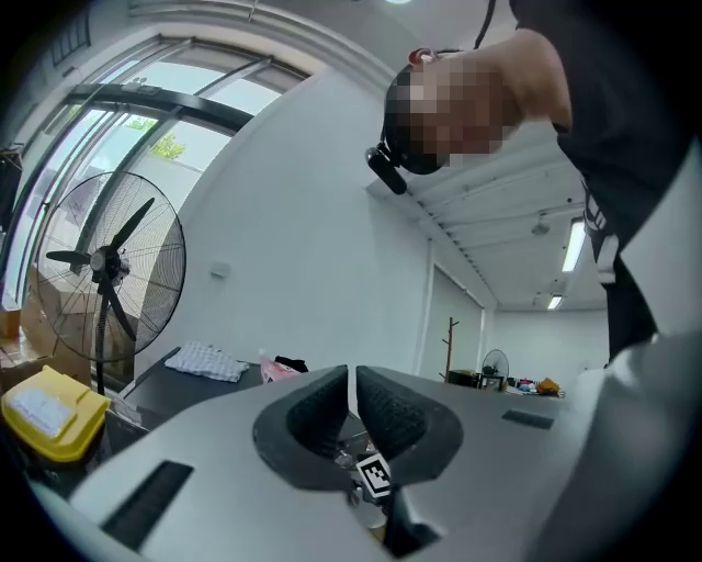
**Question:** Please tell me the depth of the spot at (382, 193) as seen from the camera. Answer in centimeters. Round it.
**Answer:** About 167 cm from the camera.

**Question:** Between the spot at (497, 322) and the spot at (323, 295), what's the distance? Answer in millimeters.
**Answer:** About 6139 mm apart.

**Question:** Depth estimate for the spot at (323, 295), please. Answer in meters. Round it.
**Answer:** 1.26 m.

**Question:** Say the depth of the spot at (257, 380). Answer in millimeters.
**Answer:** The spot at (257, 380) sits about 533 mm away.

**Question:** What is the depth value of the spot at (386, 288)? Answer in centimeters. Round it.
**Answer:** It's about 168 cm away.

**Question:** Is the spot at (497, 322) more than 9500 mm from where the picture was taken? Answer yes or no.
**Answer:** no

